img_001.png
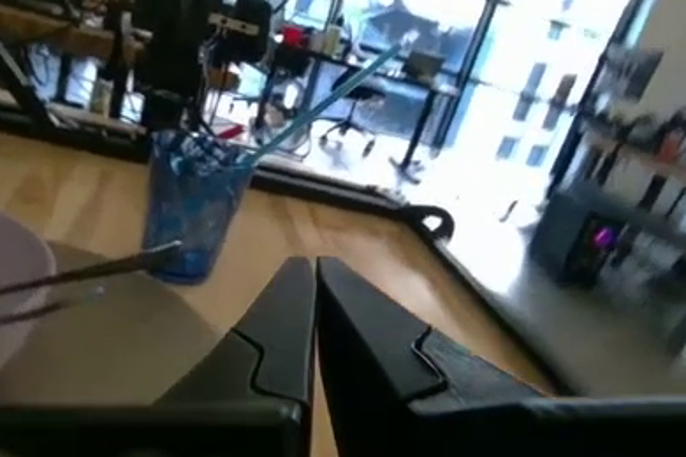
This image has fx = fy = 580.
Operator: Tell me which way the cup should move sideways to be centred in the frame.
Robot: right
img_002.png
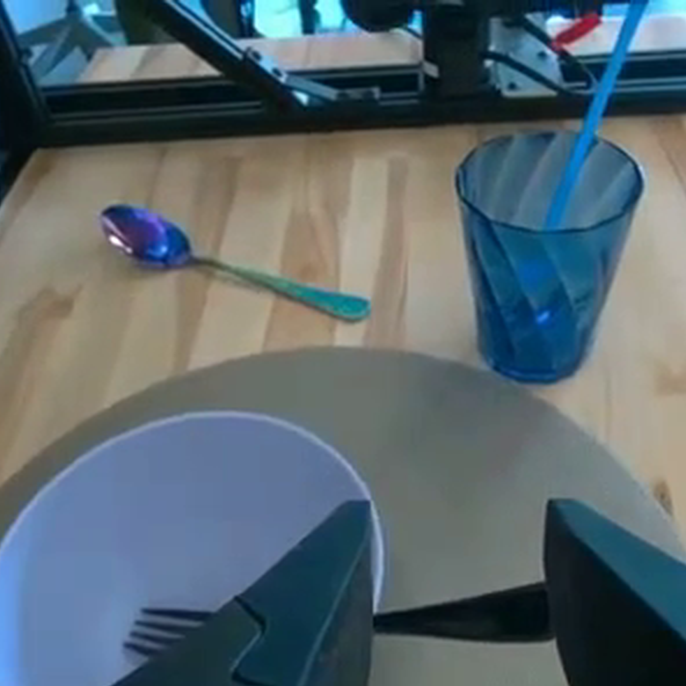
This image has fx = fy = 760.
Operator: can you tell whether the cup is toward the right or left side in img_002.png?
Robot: right
